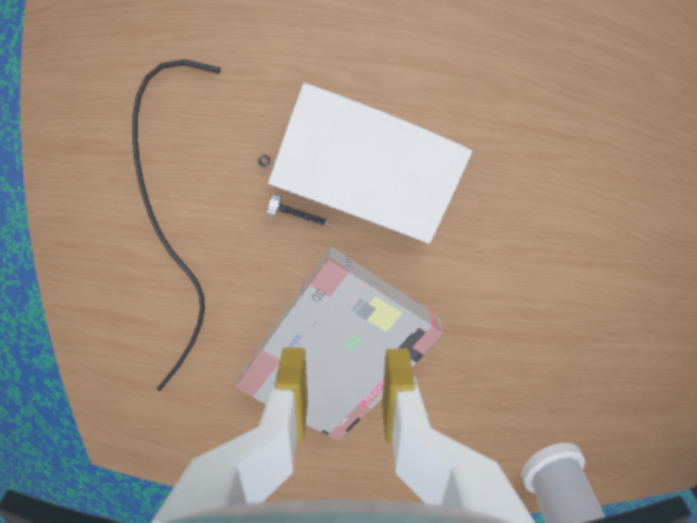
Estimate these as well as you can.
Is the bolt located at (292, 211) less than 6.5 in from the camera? no
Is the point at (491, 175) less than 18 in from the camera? yes
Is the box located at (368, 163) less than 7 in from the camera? no
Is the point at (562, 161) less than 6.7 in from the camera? no
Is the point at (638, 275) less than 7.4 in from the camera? no
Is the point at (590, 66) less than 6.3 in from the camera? no
